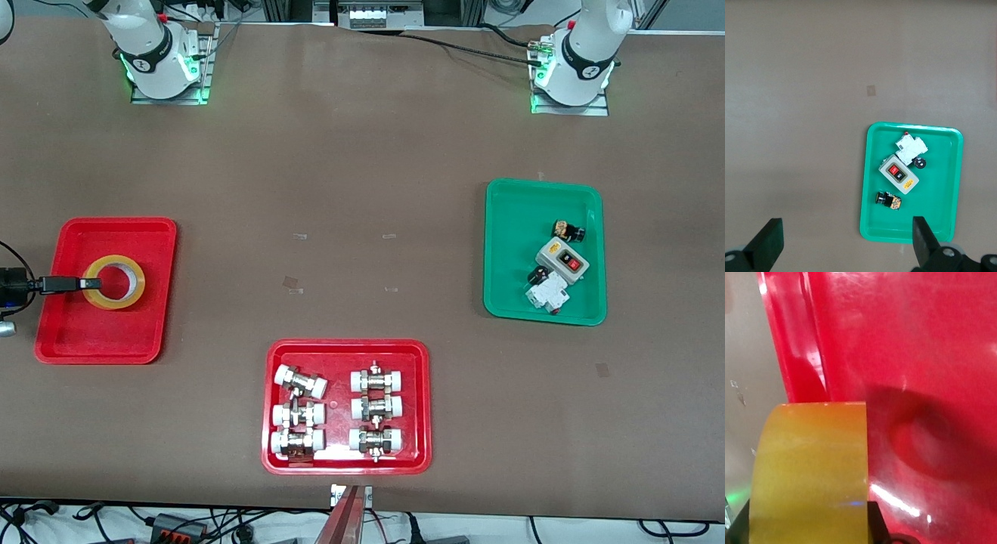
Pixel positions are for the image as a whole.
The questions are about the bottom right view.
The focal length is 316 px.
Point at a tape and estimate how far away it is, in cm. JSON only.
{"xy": [809, 475], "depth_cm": 13.1}
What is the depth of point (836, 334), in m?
0.231
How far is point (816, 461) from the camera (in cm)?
13.3
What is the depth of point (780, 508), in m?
0.128
